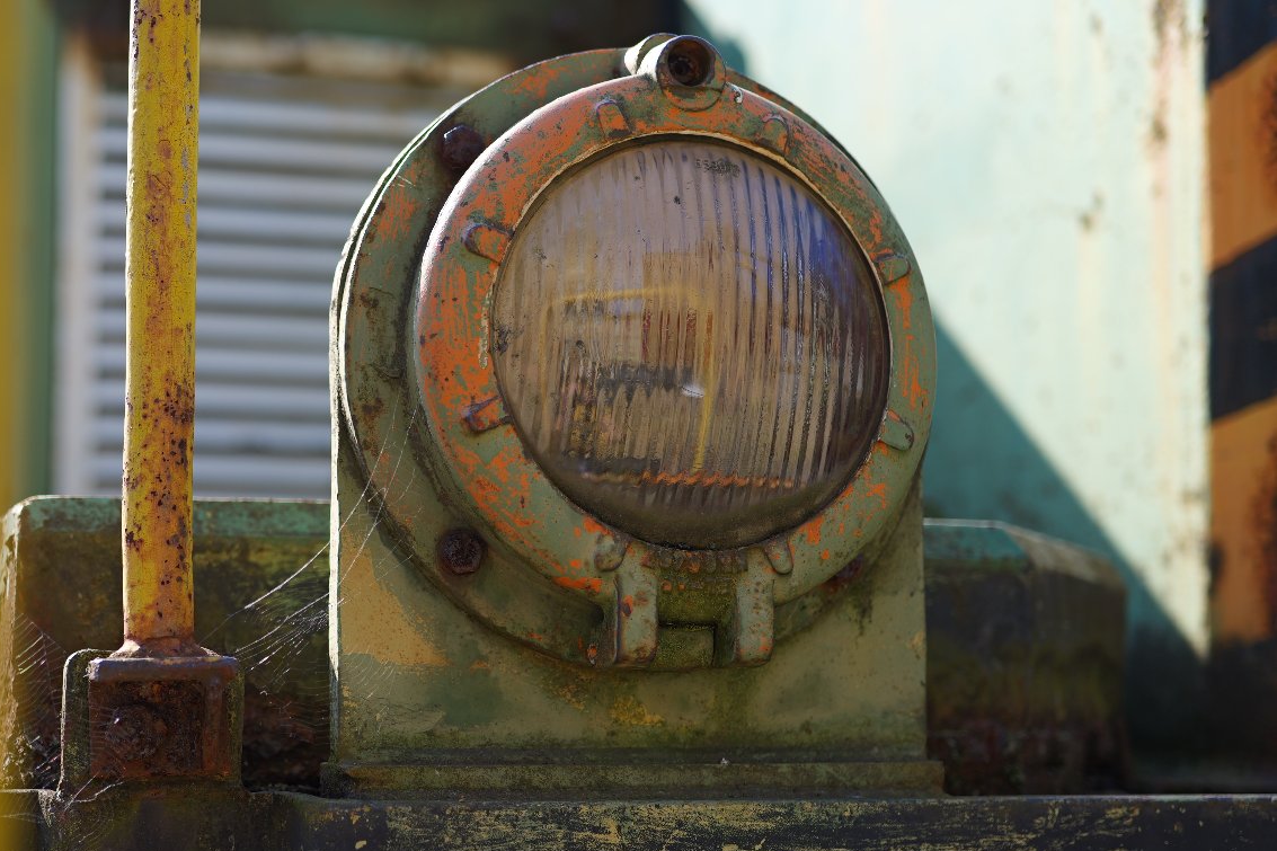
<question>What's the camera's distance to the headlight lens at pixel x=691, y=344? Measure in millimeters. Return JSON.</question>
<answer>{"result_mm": 995}</answer>
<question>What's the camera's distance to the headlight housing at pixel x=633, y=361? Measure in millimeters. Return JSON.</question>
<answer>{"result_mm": 991}</answer>
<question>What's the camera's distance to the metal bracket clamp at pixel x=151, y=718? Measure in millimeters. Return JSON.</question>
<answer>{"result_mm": 946}</answer>
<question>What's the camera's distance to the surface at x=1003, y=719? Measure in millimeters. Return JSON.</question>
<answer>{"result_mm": 1200}</answer>
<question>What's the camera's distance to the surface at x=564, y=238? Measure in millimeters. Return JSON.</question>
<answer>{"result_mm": 993}</answer>
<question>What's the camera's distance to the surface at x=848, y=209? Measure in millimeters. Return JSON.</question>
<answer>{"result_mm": 1034}</answer>
